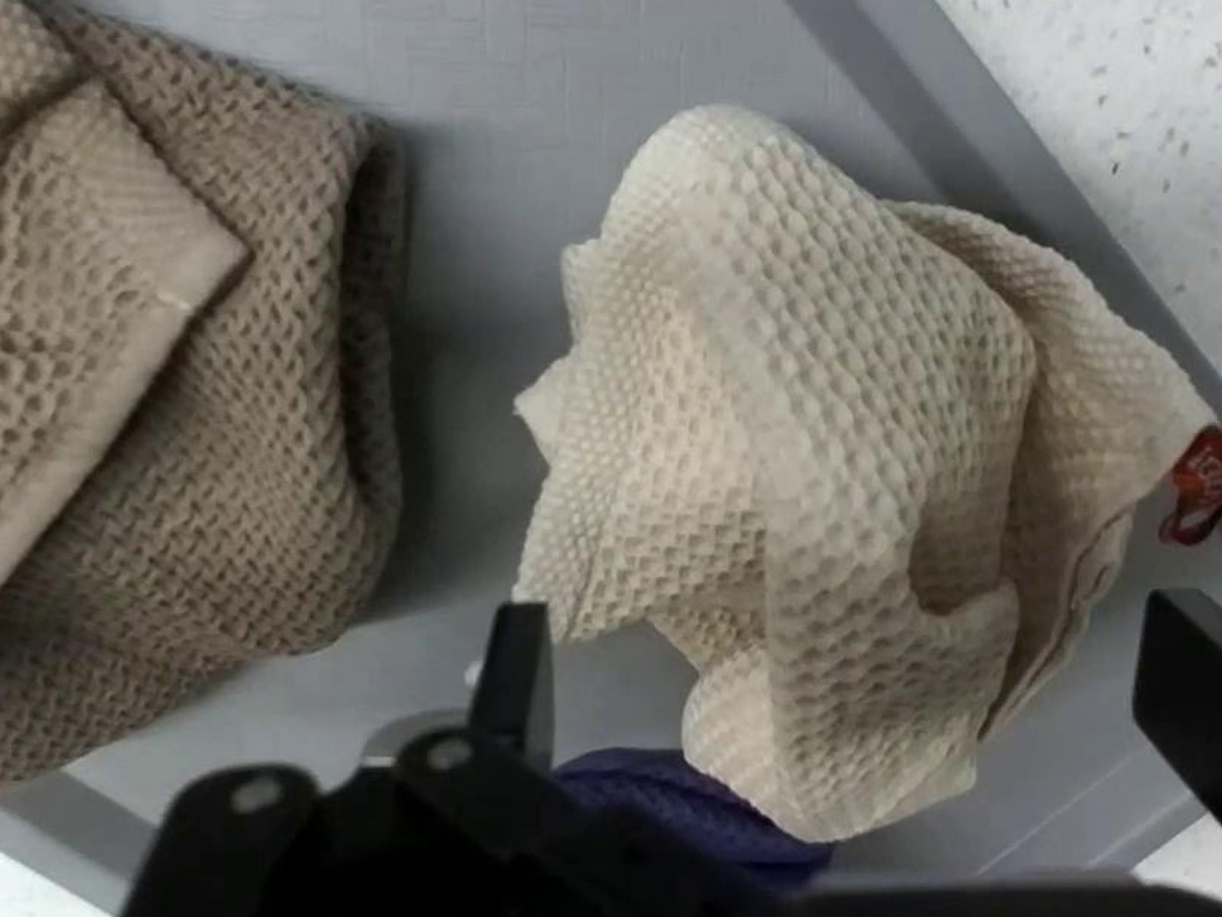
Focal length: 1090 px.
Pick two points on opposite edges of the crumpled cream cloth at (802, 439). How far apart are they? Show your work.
Real size ≈ 13.8 cm
Edges: (591, 238), (1050, 675)
Size in the image = sqrt((1050 - 591)^2 + (675 - 238)^2) = 634 px
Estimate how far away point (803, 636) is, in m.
0.192
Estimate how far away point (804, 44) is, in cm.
23.9
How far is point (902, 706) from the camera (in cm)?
20.4
